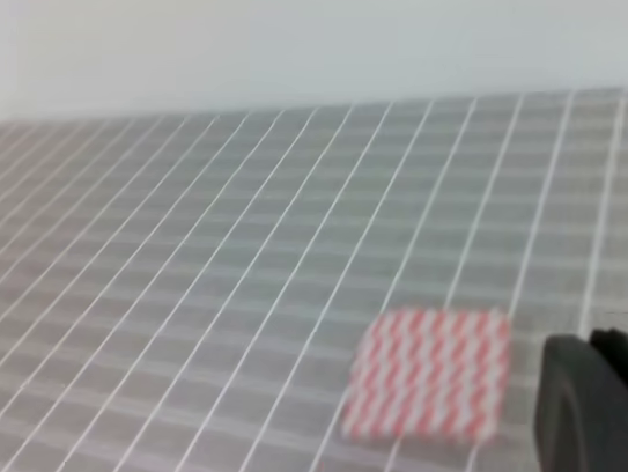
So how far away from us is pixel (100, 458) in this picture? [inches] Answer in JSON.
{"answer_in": 20.0}

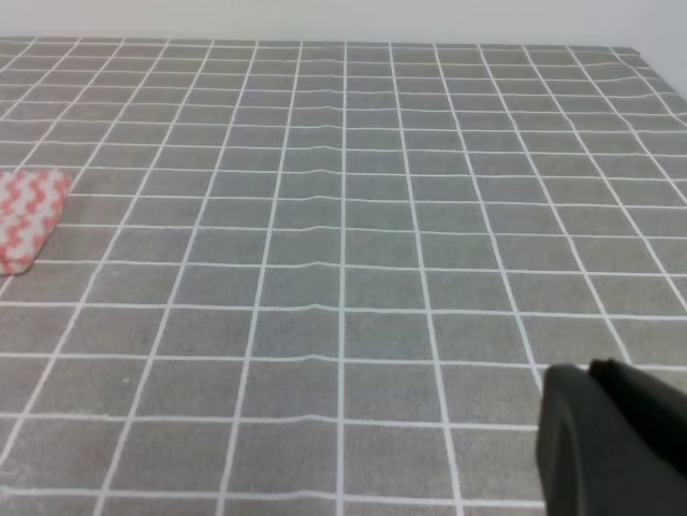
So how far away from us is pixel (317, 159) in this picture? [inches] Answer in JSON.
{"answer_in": 20.6}

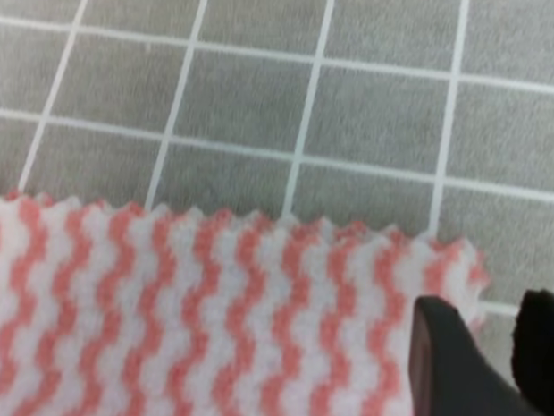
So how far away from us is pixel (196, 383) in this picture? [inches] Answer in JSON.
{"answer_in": 6.3}

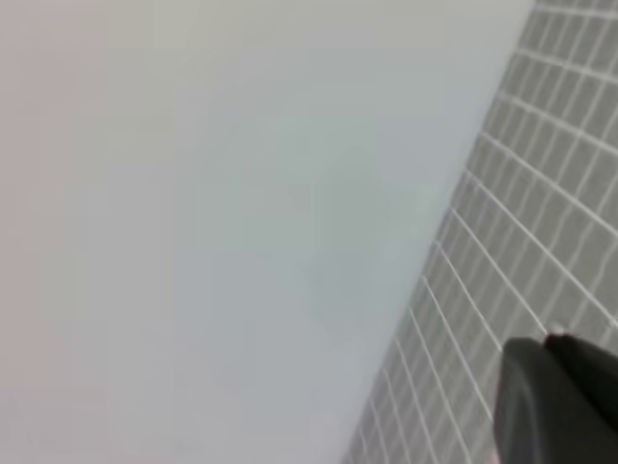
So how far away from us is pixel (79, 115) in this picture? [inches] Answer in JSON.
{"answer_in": 20.3}

